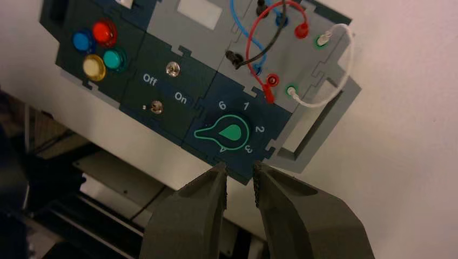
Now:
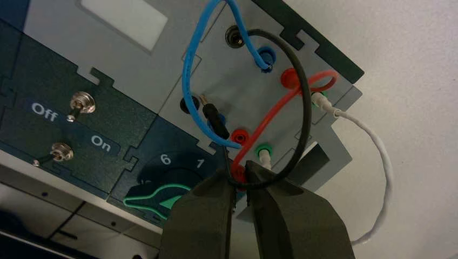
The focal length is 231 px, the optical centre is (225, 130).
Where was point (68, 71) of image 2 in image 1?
[166, 50]
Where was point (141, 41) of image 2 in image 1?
[207, 25]
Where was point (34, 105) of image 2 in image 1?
[145, 75]
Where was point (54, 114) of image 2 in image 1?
[155, 80]
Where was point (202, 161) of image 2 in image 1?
[247, 103]
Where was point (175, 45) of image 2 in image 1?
[227, 23]
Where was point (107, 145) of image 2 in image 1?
[184, 98]
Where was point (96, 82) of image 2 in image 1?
[181, 54]
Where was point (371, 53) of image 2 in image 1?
[373, 26]
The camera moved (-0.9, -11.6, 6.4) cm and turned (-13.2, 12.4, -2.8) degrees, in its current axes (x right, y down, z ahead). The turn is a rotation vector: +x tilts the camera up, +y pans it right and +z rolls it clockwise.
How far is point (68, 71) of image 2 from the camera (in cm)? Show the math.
In image 1: (166, 50)
Lens distortion: small
Without the rotation = (166, 50) rotated by (13.2, -12.4, 2.8) degrees = (103, -32)
Disparity in y = -32 - 71 = -103 px
Pixels from centre = -32 - 130 = -162 px
Depth = (focal length * move down - pixels from centre * move ahead) / disparity = (231 * (-11.6) - (-162) * 6.4) / (-103) = (-2679.6 - (-1036.8)) / (-103) = -1642.8 / (-103) = 15.9 cm
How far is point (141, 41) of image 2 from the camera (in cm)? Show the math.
In image 1: (207, 25)
Lens distortion: small
Without the rotation = (207, 25) rotated by (13.2, -12.4, 2.8) degrees = (156, -57)
Disparity in y = -57 - 41 = -98 px
Pixels from centre = -57 - 130 = -187 px
Depth = (focal length * move down - pixels from centre * move ahead) / disparity = (231 * (-11.6) - (-187) * 6.4) / (-98) = (-2679.6 - (-1196.8)) / (-98) = -1482.8 / (-98) = 15.1 cm
